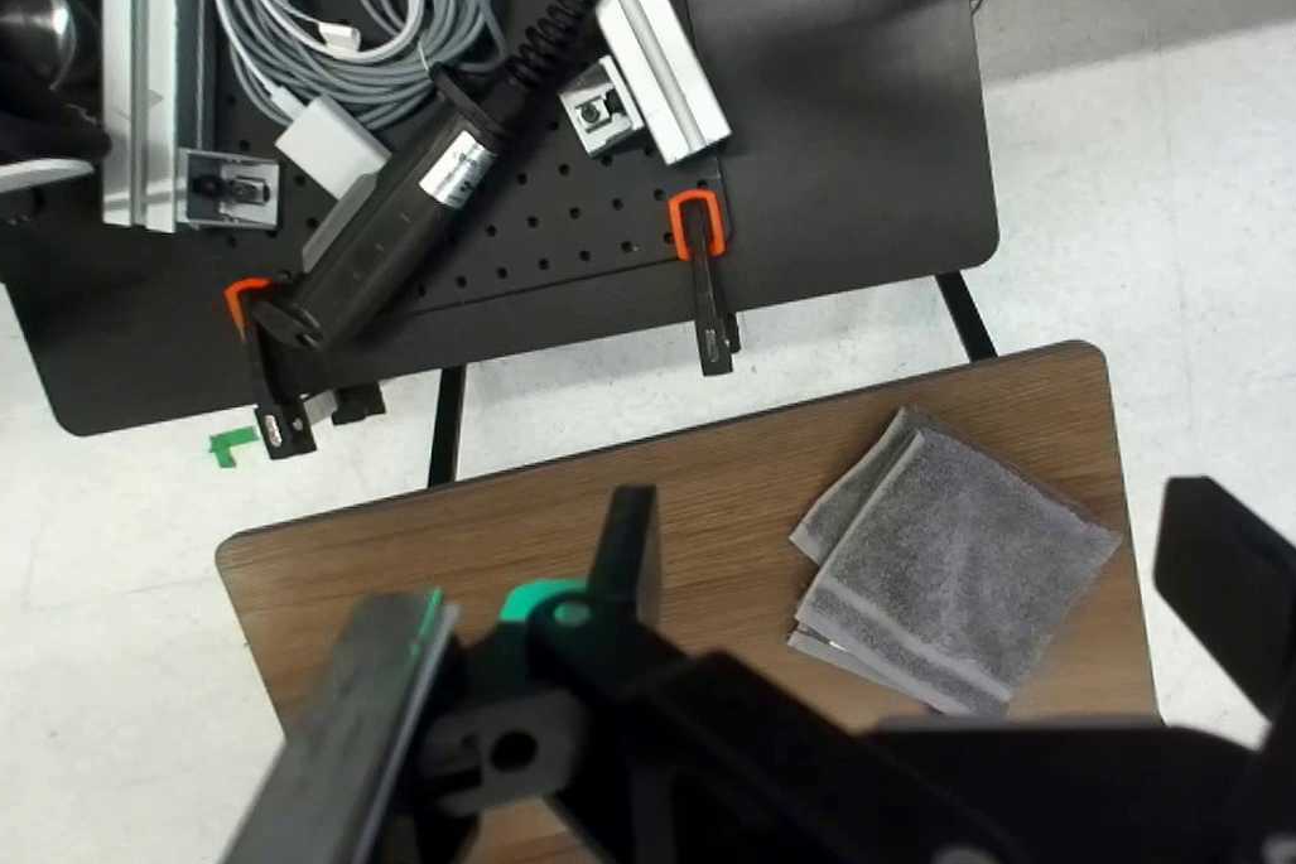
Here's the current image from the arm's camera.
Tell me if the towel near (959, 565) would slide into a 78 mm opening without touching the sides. No.
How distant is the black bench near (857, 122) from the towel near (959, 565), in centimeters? 30.6
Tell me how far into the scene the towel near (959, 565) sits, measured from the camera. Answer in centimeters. 64.2
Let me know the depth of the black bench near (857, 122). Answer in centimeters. 59.4
